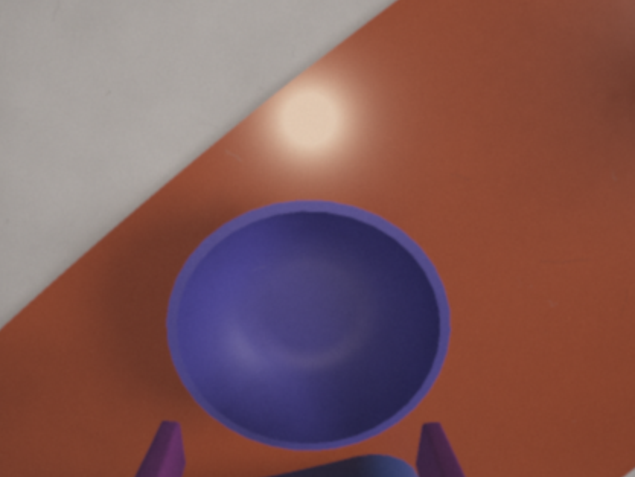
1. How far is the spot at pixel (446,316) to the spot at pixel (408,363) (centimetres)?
2.4cm
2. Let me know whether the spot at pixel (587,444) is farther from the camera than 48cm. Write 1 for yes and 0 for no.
0
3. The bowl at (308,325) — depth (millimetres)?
171mm
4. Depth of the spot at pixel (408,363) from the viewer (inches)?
6.3in
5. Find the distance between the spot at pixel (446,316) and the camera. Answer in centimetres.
14.5cm
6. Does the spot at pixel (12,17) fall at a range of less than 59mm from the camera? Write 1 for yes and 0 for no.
0
